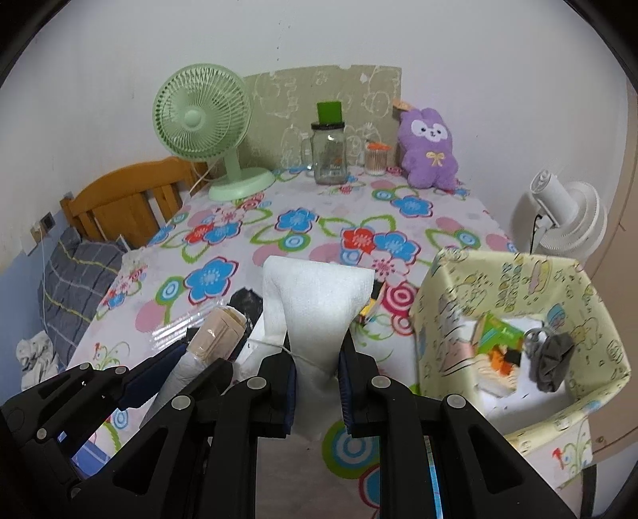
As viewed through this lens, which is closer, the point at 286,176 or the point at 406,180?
the point at 406,180

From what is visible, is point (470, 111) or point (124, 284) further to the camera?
point (470, 111)

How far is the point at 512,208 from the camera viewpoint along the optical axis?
61.3cm

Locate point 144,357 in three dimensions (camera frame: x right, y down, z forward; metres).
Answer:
(-0.211, 0.103, 0.234)

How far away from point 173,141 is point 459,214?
588 mm

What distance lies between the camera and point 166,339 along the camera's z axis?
24.9 centimetres

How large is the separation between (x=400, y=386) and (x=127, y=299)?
412 millimetres

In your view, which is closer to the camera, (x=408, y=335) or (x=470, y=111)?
(x=408, y=335)

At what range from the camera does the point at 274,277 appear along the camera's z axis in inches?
5.31

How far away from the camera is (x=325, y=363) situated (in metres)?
0.104

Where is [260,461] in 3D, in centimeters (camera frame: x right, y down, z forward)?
(-4.7, 15.6, 15.7)

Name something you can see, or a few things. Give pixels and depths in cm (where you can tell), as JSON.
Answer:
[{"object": "pale yellow printed paper bag", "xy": [517, 304], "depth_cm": 19.4}, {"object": "worktop", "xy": [302, 224], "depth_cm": 41.1}, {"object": "white folded cloth", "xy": [318, 294], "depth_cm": 11.3}, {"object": "grey scrunchie", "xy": [552, 359]}]

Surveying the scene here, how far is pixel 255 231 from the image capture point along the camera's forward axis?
0.408m

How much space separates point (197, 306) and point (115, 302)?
0.604 ft

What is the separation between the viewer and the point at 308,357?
0.106m

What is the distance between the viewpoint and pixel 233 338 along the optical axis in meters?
0.130

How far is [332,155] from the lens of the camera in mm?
474

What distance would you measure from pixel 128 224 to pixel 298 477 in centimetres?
103.7
